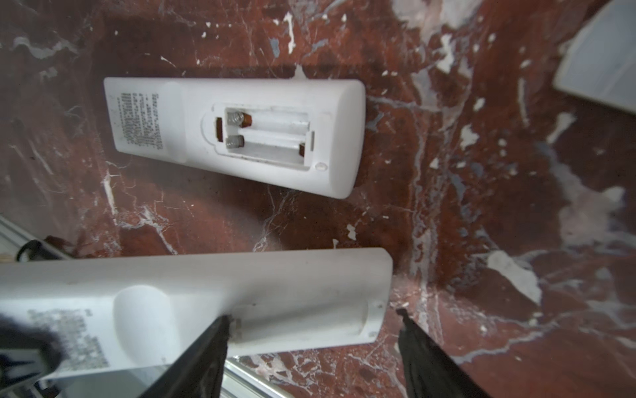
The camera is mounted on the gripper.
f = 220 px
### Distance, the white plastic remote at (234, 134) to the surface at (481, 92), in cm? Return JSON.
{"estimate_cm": 11.5}

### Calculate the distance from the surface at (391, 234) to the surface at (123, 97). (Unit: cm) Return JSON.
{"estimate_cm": 18.7}

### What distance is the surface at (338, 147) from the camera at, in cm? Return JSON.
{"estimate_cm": 9.4}

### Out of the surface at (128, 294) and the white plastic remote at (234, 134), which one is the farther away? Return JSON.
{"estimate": "white plastic remote at (234, 134)"}

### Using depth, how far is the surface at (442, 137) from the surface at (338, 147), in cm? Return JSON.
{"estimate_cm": 4.6}

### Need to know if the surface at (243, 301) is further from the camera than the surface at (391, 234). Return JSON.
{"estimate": false}

